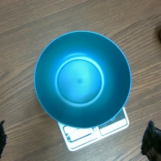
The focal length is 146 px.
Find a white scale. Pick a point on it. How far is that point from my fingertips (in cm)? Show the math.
Where the fingertips would meet: pixel (75, 132), depth ≈ 9.5 cm
White scale: pixel (116, 125), depth ≈ 33.2 cm
Forward = object depth - fingertip depth = 33.2 - 9.5 = 23.7 cm
Right of the fingertips ≈ 9.2 cm
Down from the fingertips ≈ 6.8 cm
Total distance = √(forward² + right² + down²) = √(23.7² + 9.2² + 6.8²) = 26.3 cm
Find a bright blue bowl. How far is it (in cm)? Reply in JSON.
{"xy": [82, 78], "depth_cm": 31.1}
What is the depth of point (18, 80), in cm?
33.5
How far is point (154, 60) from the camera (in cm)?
37.2
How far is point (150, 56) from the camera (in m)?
0.372
